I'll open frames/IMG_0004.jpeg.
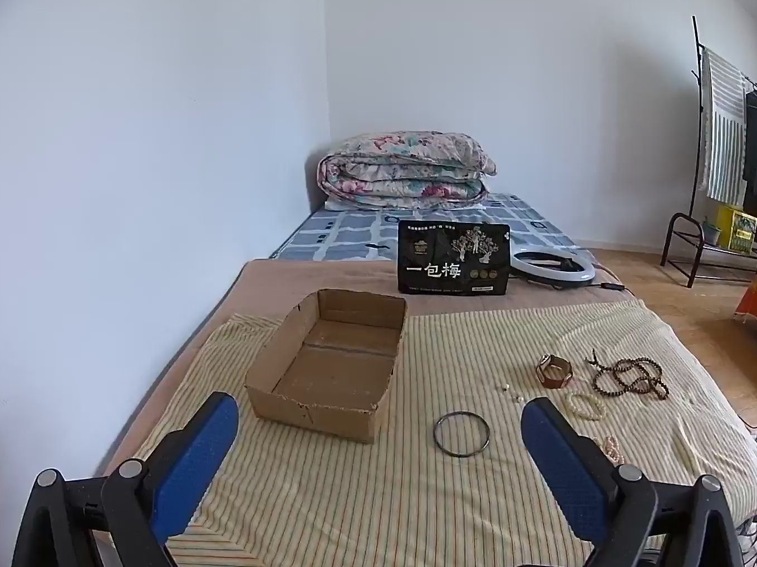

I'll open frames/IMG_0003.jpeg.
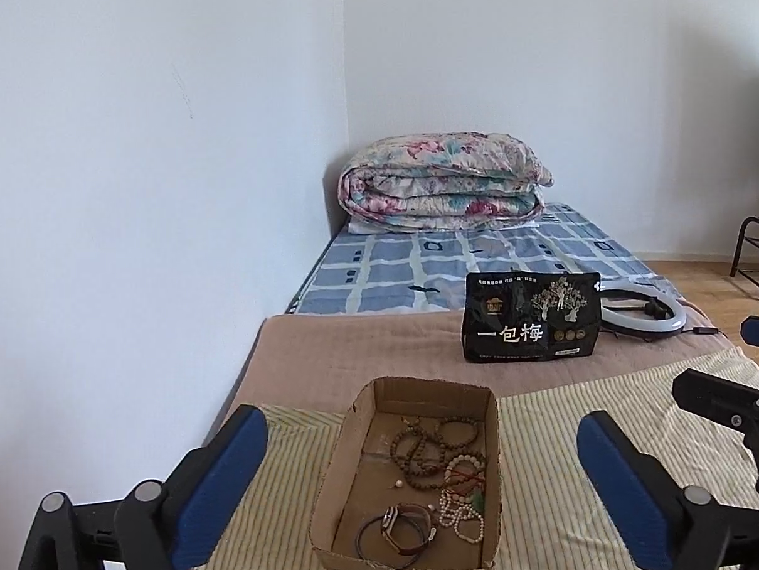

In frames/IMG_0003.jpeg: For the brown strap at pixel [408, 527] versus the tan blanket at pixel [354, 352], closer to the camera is the brown strap.
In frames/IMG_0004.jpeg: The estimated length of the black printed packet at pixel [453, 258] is 23.7 centimeters.
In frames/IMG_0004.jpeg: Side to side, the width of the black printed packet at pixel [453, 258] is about 14.9 centimeters.
